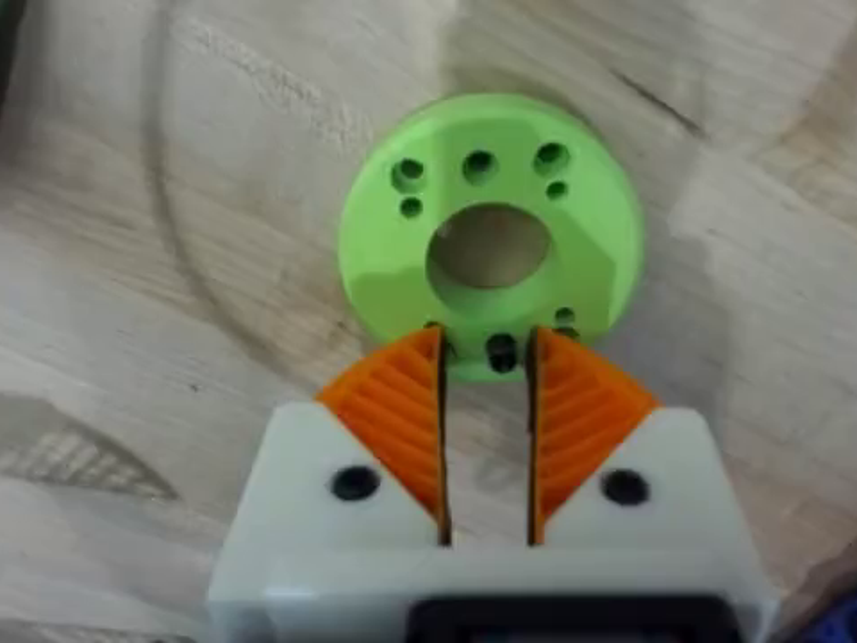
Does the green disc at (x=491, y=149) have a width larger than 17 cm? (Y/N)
N
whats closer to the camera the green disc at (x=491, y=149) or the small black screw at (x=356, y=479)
small black screw
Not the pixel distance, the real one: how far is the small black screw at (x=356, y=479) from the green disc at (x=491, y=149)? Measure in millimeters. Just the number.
89
